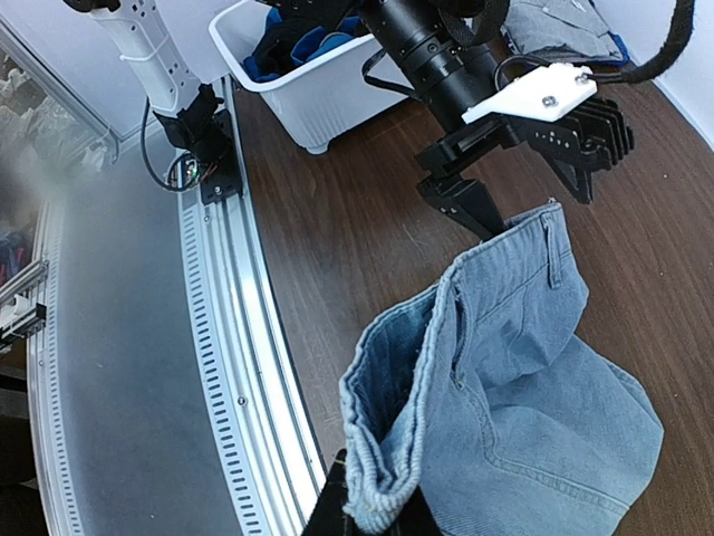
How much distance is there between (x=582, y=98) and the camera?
14.1cm

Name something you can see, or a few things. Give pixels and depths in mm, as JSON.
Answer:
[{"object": "waistband", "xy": [379, 504], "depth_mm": 65}]

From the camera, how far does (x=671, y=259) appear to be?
369mm

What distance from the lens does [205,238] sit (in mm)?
528

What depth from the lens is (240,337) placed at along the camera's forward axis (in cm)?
45.9

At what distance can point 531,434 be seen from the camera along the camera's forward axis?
1.034 feet

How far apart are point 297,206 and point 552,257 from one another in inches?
13.77

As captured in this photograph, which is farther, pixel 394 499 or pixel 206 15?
pixel 206 15

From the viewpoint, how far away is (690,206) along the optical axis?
15.11 inches

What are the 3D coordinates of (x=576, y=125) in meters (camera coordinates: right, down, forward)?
(0.094, -0.062, 0.141)

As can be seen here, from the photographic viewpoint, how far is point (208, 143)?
0.53 m

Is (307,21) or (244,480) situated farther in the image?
(307,21)

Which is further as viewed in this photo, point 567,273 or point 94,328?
point 94,328

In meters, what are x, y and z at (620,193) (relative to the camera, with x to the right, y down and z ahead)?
(0.342, -0.095, 0.415)

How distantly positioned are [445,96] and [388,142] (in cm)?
31.6

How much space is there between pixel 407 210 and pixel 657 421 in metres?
0.39

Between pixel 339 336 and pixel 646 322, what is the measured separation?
0.37m

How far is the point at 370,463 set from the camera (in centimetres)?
7.6
